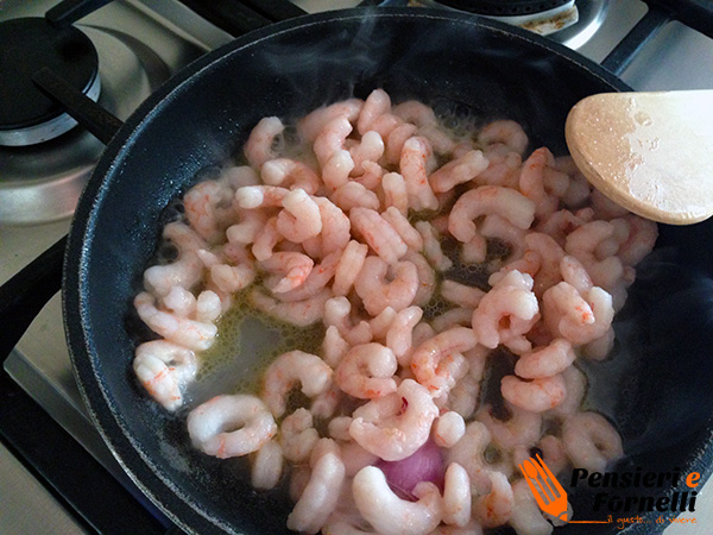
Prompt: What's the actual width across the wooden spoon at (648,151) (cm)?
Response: 6.4 cm

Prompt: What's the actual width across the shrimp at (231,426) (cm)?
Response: 2.4 cm

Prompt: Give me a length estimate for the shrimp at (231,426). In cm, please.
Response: 3.5 cm

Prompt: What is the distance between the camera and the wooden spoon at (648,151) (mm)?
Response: 412 mm

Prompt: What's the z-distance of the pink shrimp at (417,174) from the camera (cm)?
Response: 46.8 cm

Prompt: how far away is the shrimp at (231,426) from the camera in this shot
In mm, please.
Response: 421 mm

